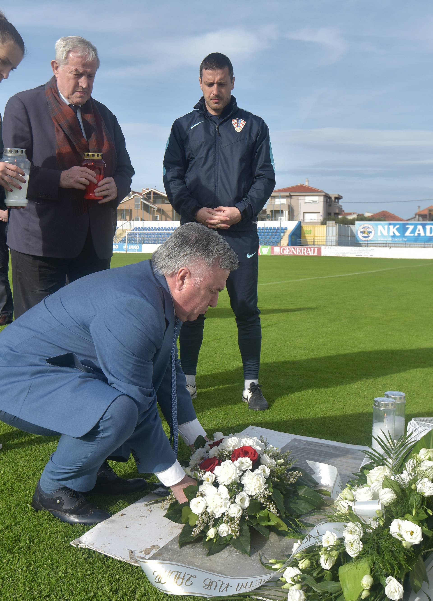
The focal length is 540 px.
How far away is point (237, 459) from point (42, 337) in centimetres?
101

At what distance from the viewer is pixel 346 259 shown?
3803 centimetres

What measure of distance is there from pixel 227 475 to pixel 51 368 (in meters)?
0.89

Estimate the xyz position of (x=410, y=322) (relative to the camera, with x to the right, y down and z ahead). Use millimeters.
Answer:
(3332, 378, 9219)

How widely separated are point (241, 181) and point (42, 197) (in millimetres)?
1595

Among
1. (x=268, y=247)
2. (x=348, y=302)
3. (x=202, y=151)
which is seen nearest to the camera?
(x=202, y=151)

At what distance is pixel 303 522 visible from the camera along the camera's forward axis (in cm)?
240

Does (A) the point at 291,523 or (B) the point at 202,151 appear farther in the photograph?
(B) the point at 202,151

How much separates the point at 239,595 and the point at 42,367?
1.21 m

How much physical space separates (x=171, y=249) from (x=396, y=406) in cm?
164

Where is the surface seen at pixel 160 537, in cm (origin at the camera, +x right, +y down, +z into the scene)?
(-24, 102, 230)

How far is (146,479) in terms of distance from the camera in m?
2.91

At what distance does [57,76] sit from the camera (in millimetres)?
3203

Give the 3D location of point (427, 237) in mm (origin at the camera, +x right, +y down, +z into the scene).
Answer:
(19503, -5881, 49625)

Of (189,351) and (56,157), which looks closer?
(56,157)

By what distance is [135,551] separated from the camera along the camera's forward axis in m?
2.19

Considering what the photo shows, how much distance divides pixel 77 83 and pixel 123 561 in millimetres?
2586

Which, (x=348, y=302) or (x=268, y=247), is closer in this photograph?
(x=348, y=302)

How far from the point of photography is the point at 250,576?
204 centimetres

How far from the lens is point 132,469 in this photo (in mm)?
3064

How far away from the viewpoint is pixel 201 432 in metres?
2.85

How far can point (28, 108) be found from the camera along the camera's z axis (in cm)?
319

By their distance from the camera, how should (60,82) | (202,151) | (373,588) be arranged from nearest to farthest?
1. (373,588)
2. (60,82)
3. (202,151)
